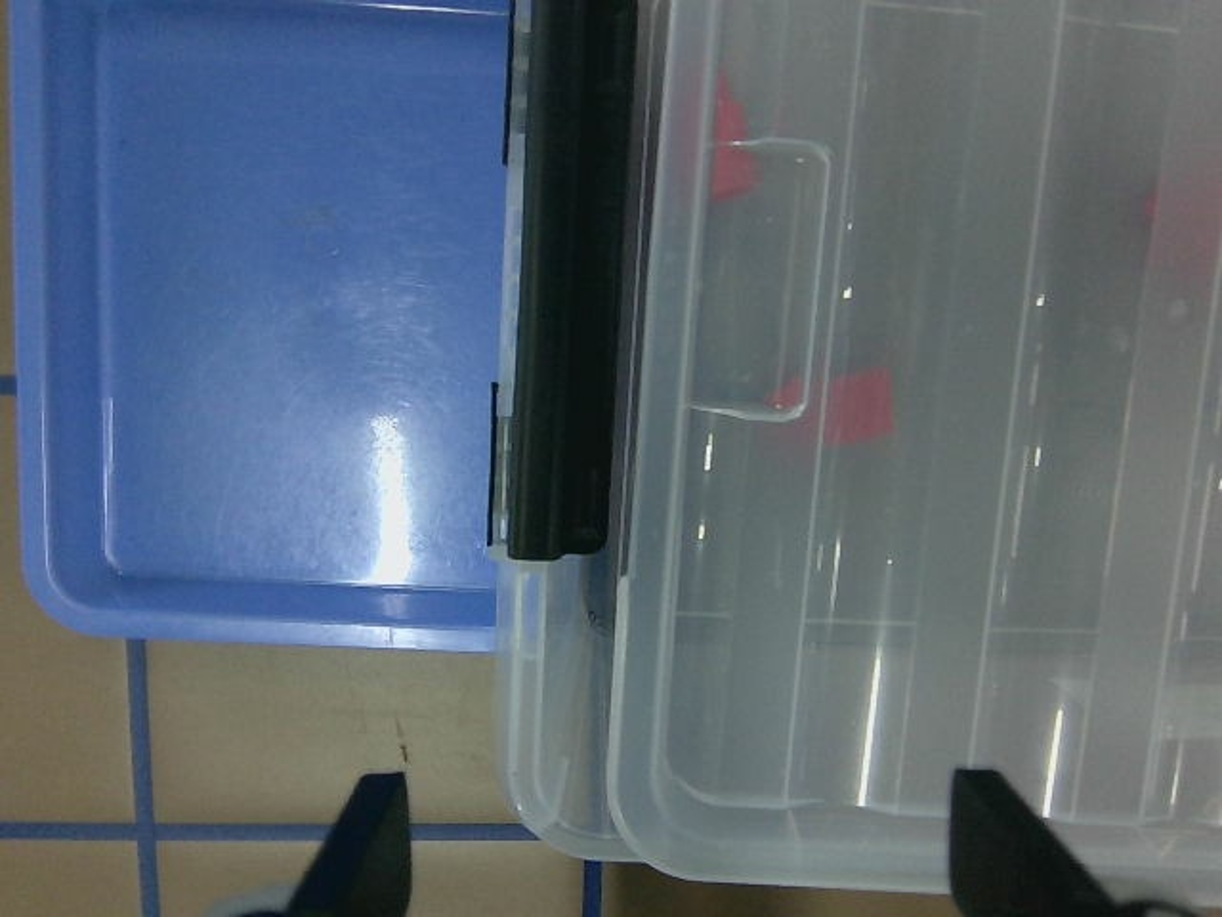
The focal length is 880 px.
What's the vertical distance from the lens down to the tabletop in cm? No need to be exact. The camera is at 44 centimeters.
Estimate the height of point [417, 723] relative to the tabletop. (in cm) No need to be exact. Its height is 0 centimeters.
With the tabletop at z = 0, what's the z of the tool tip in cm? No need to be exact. I'd estimate 29 centimeters.
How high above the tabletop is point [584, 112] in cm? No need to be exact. It's 17 centimeters up.
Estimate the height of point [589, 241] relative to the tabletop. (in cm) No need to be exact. Its height is 17 centimeters.
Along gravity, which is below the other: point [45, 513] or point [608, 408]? Point [45, 513] is lower.
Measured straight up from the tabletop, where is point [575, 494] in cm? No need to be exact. It's 17 centimeters up.
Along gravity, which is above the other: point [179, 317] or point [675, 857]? Point [675, 857] is higher.
